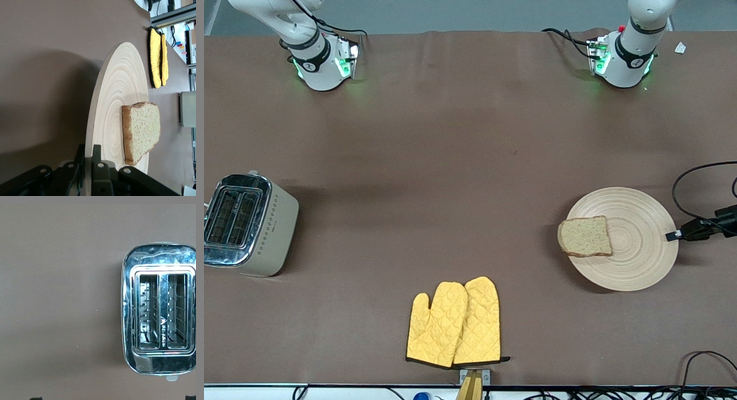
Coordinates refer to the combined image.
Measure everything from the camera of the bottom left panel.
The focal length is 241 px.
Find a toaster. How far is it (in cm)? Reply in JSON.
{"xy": [165, 315], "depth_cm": 45.0}
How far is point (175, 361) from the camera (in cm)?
45.3
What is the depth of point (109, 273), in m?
0.614
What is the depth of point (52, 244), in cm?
60.5
